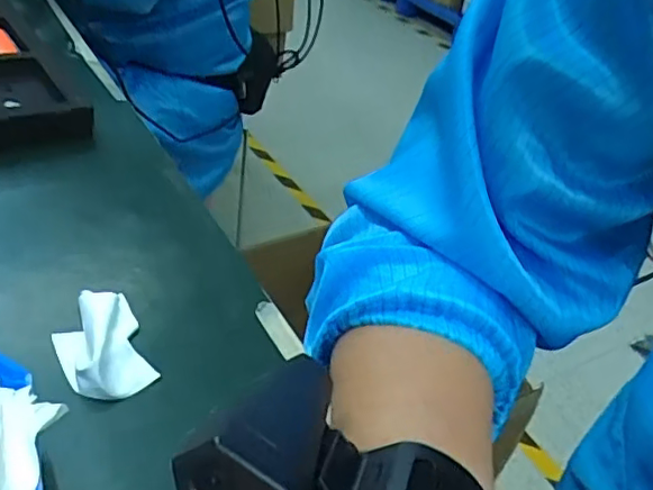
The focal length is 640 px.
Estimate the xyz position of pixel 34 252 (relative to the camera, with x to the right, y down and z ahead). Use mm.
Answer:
(-232, 6, 498)

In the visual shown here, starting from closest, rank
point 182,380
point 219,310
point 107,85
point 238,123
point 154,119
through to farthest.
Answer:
point 182,380, point 219,310, point 107,85, point 154,119, point 238,123

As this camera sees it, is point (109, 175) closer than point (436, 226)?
No

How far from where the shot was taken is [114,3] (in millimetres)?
896

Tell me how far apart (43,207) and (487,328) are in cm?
41.7

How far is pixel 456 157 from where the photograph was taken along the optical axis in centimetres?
26.9

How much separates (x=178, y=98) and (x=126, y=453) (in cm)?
82.5

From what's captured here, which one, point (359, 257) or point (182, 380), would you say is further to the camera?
point (182, 380)

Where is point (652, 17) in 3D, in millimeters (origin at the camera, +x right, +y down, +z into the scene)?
(104, -73, 212)

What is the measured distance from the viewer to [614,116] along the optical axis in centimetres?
23.8

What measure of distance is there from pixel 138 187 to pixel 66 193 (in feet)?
0.20

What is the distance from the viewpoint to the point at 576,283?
282mm

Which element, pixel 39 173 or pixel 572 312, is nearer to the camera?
pixel 572 312

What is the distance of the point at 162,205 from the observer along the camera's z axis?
55.9 centimetres

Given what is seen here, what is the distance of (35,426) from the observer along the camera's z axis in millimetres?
314

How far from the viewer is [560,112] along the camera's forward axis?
0.812 feet

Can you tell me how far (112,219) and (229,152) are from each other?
0.67 m

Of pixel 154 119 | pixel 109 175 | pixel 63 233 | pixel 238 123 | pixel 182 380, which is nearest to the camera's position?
pixel 182 380

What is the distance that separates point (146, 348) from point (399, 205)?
0.22 m

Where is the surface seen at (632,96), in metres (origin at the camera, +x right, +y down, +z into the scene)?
(0.106, -0.052, 0.229)

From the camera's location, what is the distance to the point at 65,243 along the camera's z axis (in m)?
0.51

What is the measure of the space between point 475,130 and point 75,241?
0.38 meters

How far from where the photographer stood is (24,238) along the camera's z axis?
0.51 meters
